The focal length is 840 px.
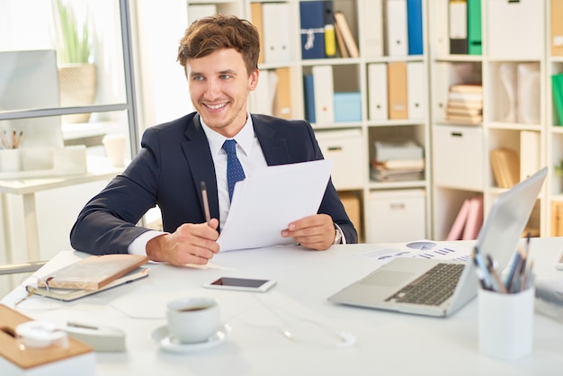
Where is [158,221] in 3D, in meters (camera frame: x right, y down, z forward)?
(-0.61, 0.17, 4.16)

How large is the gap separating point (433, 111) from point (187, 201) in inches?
103

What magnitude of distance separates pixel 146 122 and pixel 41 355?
2978 millimetres

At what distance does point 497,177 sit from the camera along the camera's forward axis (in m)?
4.49

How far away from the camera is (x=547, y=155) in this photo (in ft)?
13.9

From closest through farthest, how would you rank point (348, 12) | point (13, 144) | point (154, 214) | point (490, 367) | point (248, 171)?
1. point (490, 367)
2. point (248, 171)
3. point (13, 144)
4. point (154, 214)
5. point (348, 12)

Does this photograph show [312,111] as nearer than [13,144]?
No

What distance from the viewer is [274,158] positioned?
247 centimetres

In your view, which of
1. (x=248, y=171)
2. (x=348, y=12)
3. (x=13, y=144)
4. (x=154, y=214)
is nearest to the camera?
(x=248, y=171)

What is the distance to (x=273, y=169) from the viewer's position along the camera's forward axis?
195 centimetres

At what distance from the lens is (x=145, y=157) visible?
95.3 inches

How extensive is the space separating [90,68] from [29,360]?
260 cm

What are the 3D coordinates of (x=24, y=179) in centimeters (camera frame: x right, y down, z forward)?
(-110, -4, 359)

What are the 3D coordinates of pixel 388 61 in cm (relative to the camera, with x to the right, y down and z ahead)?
(60, -71, 470)

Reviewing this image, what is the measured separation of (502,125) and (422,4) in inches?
31.6

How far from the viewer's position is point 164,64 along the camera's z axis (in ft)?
14.1

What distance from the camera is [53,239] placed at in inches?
143

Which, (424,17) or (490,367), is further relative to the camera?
(424,17)

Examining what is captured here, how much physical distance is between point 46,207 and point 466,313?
2440mm

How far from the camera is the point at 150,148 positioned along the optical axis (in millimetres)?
2428

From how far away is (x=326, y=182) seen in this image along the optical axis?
6.79 feet

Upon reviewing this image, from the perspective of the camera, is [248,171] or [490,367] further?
[248,171]

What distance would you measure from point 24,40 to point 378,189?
2.18 m
